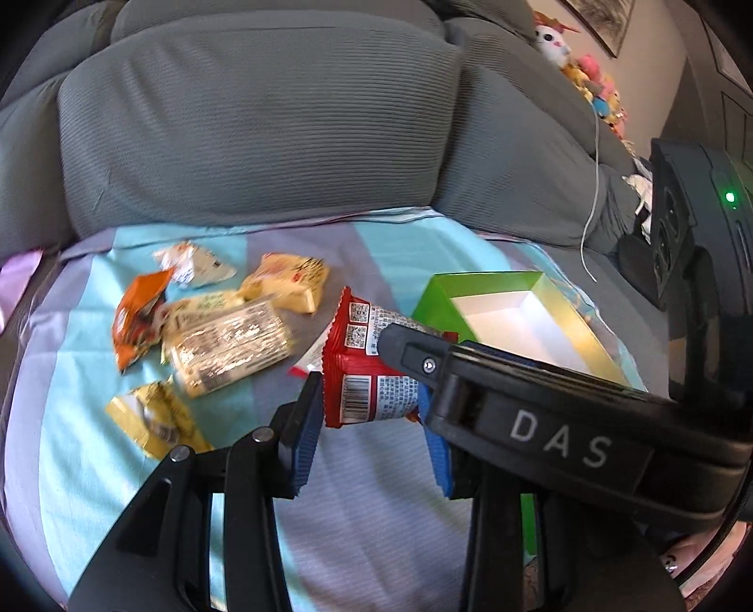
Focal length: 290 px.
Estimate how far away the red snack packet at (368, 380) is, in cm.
12.8
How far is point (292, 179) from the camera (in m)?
0.356
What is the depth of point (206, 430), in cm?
18.0
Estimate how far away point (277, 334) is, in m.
0.235
